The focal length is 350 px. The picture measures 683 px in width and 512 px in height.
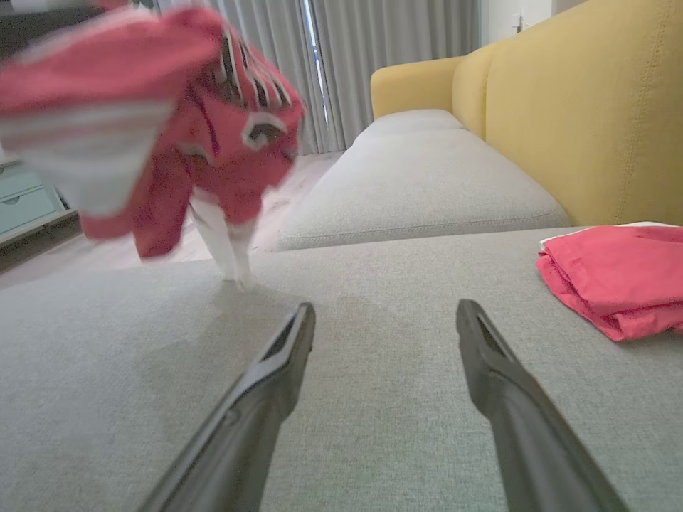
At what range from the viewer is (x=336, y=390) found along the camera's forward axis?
0.23 m

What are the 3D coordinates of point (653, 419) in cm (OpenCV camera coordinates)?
(17.4, 9.1, 16.8)

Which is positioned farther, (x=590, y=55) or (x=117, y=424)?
(x=590, y=55)

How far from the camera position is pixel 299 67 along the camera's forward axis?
3.50 meters

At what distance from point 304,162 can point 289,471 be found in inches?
130.16

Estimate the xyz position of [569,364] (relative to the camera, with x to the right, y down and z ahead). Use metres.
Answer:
(0.151, 0.071, 0.211)

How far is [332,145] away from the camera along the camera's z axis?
3732 mm

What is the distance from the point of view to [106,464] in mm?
216

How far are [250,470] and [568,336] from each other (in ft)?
0.82

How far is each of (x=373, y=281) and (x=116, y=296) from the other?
30.3 cm

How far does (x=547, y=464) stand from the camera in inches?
2.16

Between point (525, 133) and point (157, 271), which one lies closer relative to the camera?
point (157, 271)

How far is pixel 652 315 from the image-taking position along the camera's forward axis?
21.2 cm

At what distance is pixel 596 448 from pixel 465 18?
376.9 cm

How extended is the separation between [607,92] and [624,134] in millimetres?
76

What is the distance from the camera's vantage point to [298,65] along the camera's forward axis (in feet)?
11.49

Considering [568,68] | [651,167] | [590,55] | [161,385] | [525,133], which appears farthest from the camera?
[525,133]

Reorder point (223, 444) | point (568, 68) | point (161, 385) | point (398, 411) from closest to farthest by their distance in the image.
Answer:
point (223, 444) < point (398, 411) < point (161, 385) < point (568, 68)

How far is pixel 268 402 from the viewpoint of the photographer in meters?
0.07

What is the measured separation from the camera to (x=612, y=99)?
1.615ft

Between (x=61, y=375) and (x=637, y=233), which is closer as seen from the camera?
(x=637, y=233)

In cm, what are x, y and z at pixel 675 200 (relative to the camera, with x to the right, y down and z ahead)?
(49.3, -8.5, 46.4)
